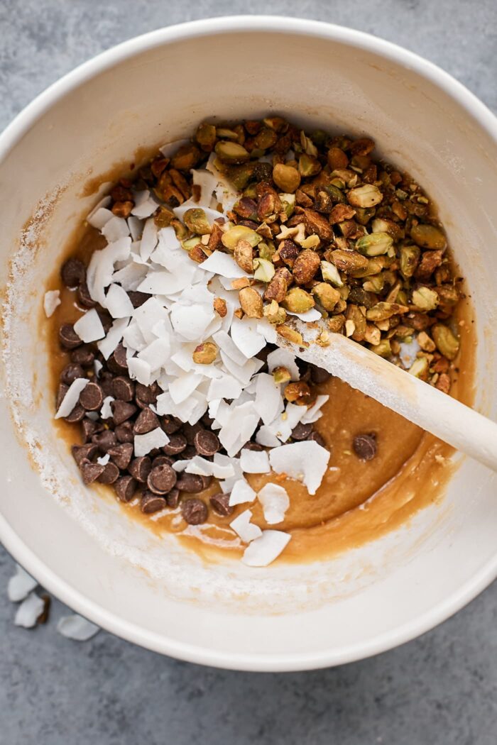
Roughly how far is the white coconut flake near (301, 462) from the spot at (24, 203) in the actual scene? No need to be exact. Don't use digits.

fifteen centimetres

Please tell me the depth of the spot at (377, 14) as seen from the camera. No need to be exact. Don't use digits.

forty-five centimetres

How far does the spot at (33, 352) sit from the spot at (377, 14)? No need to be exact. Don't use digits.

twenty centimetres

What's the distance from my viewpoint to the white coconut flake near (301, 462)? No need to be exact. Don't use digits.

forty-four centimetres

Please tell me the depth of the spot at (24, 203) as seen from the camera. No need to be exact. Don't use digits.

forty centimetres

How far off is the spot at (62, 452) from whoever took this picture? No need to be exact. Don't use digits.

forty-four centimetres

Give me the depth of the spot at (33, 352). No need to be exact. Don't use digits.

forty-three centimetres

